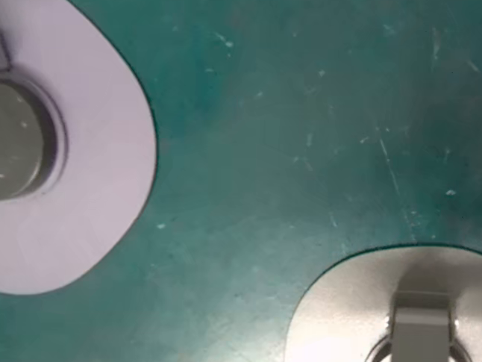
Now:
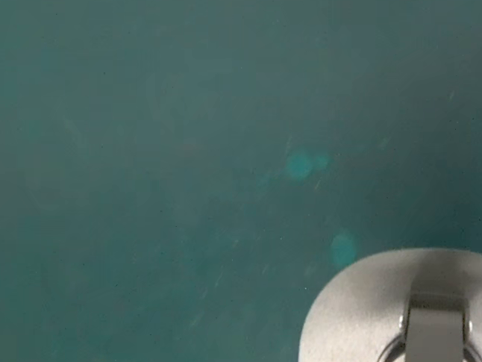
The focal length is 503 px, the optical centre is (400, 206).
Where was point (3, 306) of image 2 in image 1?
out of view
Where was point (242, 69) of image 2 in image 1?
out of view
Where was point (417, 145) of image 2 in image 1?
out of view
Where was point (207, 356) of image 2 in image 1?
out of view
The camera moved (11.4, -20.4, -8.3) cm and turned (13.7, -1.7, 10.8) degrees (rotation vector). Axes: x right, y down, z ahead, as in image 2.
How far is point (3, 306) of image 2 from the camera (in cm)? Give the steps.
In image 1: out of view, so can't triangulate
Depth: about 24.6 cm
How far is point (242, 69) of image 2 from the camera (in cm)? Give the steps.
In image 1: out of view, so can't triangulate
Depth: about 24.8 cm
